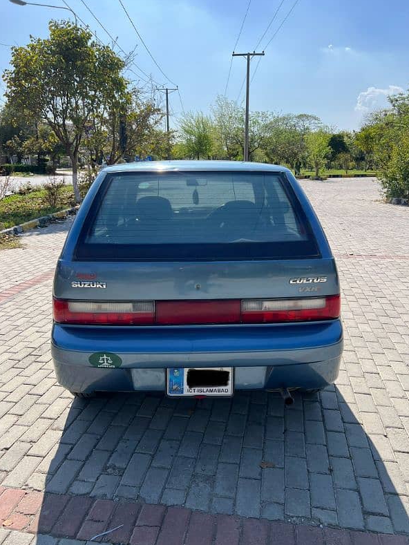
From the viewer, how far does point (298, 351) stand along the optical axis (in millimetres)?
2408

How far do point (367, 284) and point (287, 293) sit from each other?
4336 mm

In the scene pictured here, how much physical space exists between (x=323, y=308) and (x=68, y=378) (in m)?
1.55

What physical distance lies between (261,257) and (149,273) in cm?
64

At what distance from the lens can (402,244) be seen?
9459mm

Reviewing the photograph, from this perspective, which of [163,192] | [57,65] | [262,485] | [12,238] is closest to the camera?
[262,485]

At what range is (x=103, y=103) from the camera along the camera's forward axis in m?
14.9

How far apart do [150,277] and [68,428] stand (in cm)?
131

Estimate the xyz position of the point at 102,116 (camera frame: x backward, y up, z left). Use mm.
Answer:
(-15527, 5630, 3675)

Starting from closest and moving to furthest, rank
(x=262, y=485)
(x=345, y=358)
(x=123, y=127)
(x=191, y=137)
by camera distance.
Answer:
(x=262, y=485) < (x=345, y=358) < (x=123, y=127) < (x=191, y=137)

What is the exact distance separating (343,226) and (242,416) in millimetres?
9968

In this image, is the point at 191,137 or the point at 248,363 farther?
the point at 191,137

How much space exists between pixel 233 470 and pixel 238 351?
0.74 metres

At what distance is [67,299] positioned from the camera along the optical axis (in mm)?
2466

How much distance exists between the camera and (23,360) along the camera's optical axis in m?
3.89

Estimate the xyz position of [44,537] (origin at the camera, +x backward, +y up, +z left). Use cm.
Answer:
(-205, -126, 76)

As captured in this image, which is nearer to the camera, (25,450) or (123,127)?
(25,450)

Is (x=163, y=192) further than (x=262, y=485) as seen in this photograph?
Yes

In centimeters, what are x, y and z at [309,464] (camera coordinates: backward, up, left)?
(-257, -114, -63)

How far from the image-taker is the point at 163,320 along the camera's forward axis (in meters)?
2.45

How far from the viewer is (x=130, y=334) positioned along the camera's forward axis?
2.43m

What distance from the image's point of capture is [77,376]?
8.20ft

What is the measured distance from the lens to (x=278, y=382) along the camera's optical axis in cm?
250
